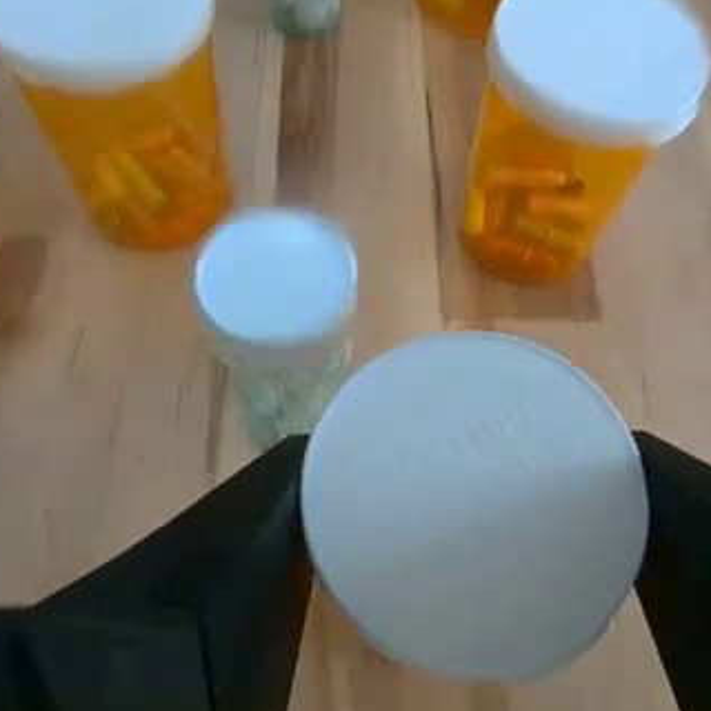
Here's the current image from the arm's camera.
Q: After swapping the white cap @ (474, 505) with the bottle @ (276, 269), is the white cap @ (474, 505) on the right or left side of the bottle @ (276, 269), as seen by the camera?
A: left
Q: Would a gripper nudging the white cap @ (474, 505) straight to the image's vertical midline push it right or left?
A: left
